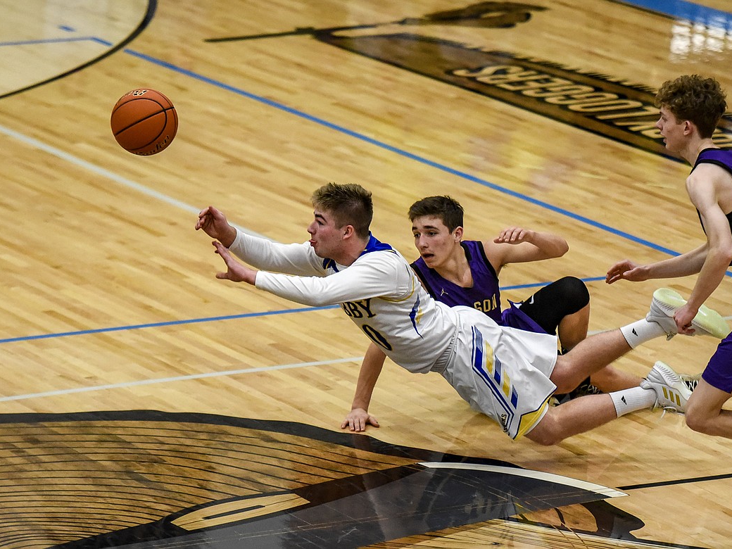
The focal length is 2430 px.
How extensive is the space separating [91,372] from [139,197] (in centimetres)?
570

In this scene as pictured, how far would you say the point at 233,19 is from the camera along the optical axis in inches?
1165

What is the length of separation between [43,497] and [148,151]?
3.14m

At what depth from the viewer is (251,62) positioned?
2615 centimetres

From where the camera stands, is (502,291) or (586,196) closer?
(502,291)

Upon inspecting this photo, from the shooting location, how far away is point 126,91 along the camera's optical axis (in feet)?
76.3

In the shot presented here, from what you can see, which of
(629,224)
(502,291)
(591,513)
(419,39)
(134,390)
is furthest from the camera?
(419,39)

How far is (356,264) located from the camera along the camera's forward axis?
10.5 meters

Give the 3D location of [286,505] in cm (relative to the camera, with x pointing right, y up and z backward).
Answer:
(-34, -98, -1029)

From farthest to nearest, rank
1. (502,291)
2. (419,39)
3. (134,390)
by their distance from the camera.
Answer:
(419,39) > (502,291) > (134,390)

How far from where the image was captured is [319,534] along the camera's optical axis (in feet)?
32.2

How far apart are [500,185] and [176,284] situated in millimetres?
5371

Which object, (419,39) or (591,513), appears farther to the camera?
(419,39)

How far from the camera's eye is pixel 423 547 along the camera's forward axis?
970 centimetres

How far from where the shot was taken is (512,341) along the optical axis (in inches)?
446

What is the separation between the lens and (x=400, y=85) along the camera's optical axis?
25218mm

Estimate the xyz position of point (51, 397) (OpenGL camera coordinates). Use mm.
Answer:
(-1579, -617, -12194)

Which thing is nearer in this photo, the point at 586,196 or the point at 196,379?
the point at 196,379

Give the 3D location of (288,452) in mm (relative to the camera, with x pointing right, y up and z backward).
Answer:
(-360, -833, -11330)

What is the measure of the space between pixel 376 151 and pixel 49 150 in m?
2.97

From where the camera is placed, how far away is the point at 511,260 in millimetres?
12146

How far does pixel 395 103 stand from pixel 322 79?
4.71ft

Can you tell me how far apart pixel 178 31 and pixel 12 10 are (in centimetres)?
247
